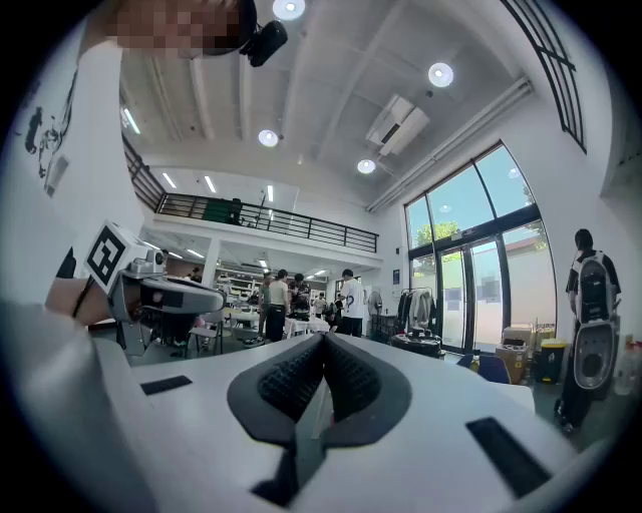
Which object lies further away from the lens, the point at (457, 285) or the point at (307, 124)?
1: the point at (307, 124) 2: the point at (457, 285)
1

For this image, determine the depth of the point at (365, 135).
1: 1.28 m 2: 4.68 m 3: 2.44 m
2

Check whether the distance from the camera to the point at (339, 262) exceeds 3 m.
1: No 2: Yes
2

